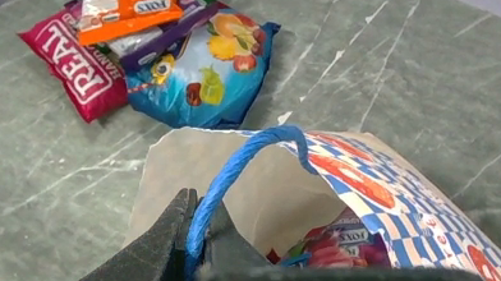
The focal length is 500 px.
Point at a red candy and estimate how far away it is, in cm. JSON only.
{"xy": [95, 83], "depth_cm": 63.0}
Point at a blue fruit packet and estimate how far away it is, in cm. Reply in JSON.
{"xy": [205, 83], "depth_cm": 59.7}
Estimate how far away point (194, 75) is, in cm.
59.7
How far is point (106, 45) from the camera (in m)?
0.629
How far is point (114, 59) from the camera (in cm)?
64.8
